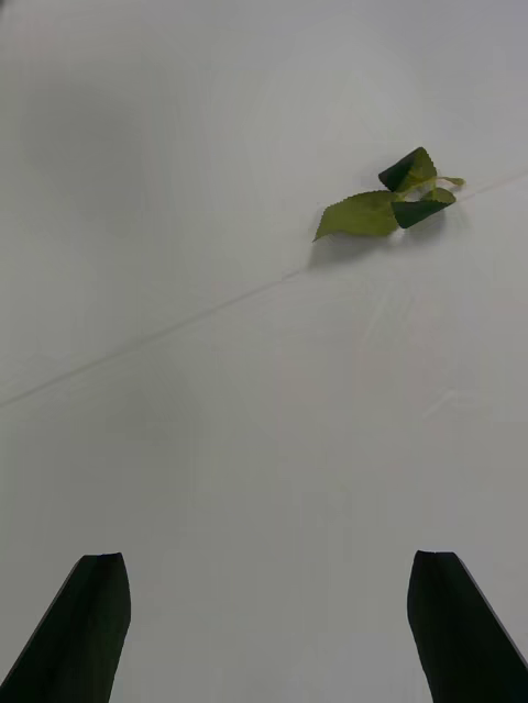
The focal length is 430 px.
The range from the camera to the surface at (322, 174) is 317 millimeters.
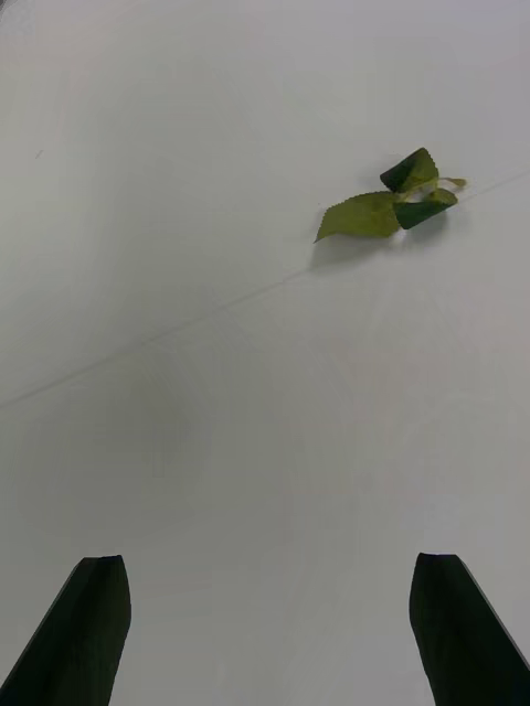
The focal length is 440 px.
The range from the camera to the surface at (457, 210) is 295 millimeters.
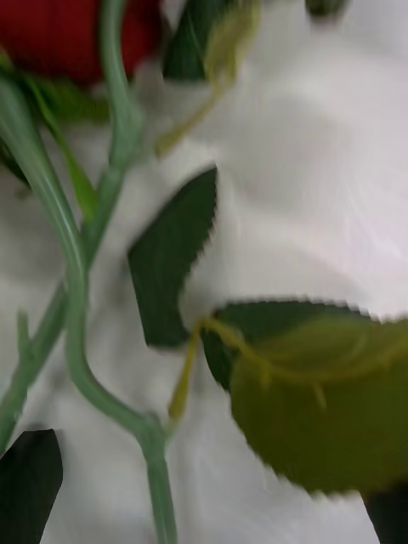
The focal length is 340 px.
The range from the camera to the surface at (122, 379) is 101 millimeters.
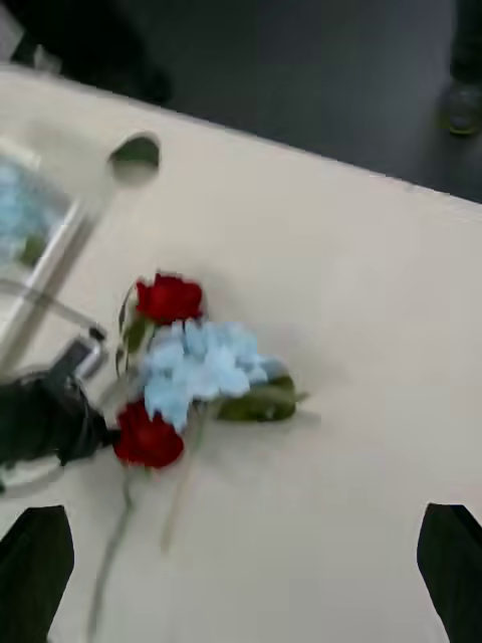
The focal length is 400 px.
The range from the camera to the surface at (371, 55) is 1293 millimeters.
